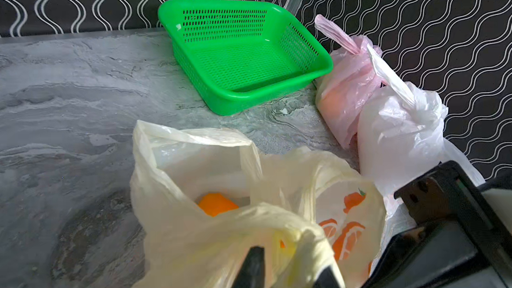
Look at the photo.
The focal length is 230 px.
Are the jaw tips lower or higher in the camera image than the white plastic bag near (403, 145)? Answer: Lower
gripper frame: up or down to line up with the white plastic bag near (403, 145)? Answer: Down
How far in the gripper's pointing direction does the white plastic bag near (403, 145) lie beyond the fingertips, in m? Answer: 0.318 m
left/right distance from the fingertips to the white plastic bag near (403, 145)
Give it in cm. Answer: Right: 21.8 cm
